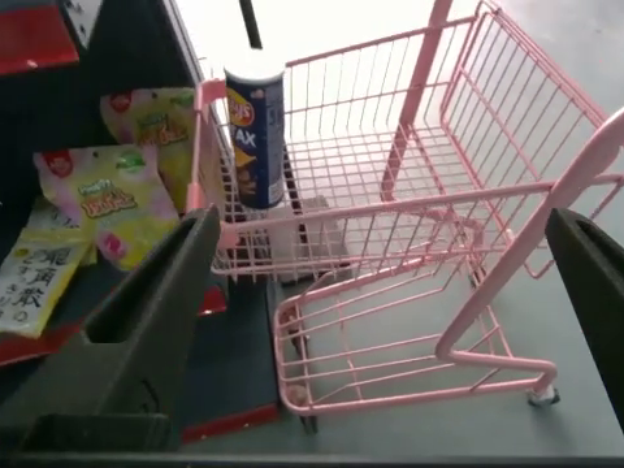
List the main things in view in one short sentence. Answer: A pink wire shopping cart, a dark blue canister with a white lid, several colorful snack packets on a dark shelf, and dark gripper fingers are in view.
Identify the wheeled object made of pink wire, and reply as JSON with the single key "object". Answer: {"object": "shopping cart"}
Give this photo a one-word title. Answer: Shopping
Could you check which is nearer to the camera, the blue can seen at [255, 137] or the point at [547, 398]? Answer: The blue can seen at [255, 137]
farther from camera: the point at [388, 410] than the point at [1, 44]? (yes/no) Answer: Yes
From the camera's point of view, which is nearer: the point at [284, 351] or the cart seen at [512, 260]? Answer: The cart seen at [512, 260]
